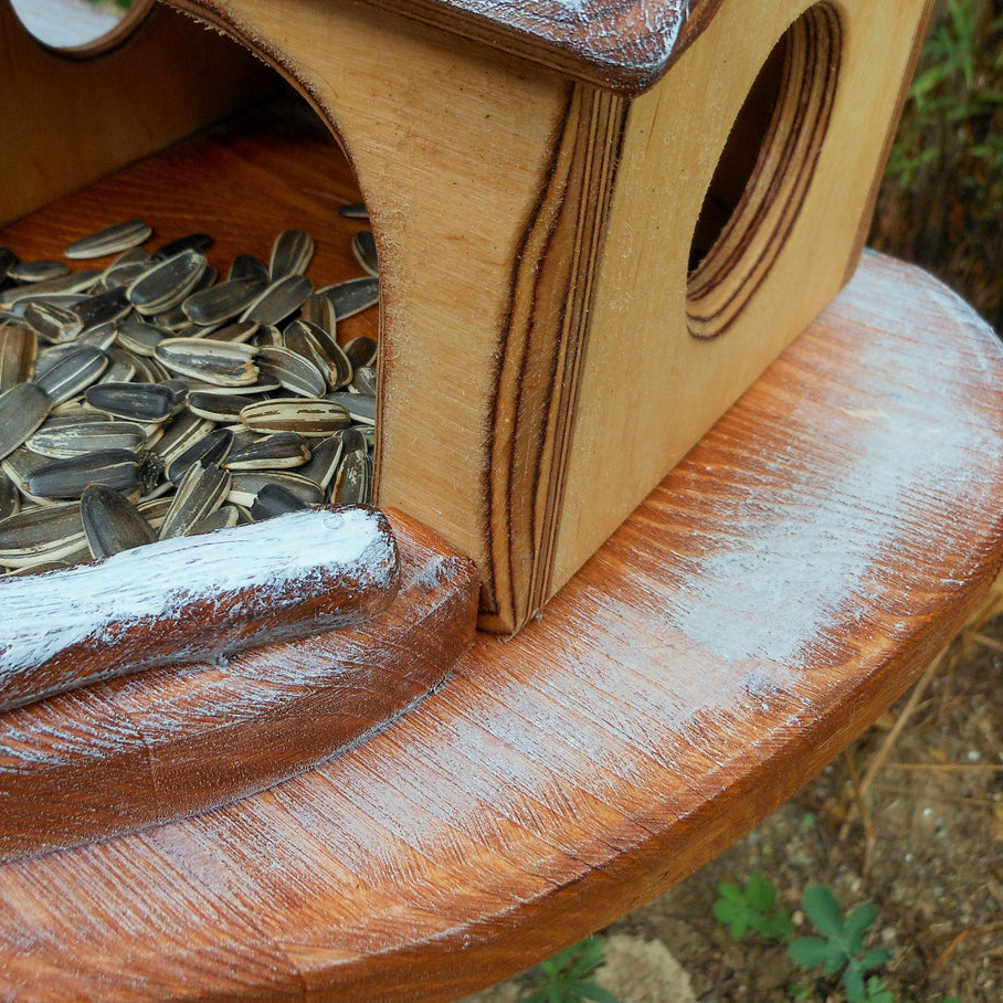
From the viewpoint of this photo, the circular cutout near 764,170 is 22.5 cm away.
As the crow flies, the arched opening near 139,232 to the circular cutout near 764,170 is 10.1 cm.
In this image, the depth of the point at 401,303 is roughly 18.5 cm.
Of the arched opening near 139,232 and the point at 61,432, the camera is closer to the point at 61,432.
The point at 730,609 sits 20.8 cm from the camera.
The distance from the camera to the point at 403,655 comes out to 19.2 cm.
The distance of the point at 401,303 from the point at 403,655 is about 3.9 cm.
